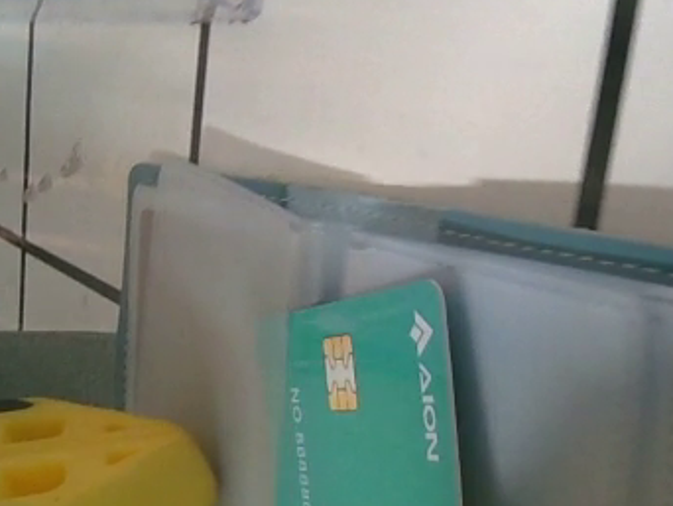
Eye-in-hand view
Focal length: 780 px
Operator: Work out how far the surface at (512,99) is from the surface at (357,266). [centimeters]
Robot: 3.2cm
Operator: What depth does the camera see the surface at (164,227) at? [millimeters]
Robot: 167mm
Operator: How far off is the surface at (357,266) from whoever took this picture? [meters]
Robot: 0.115m
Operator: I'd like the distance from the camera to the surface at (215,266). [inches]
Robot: 5.8in
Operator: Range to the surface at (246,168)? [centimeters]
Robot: 15.7cm
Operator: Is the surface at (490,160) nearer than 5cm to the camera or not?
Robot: No
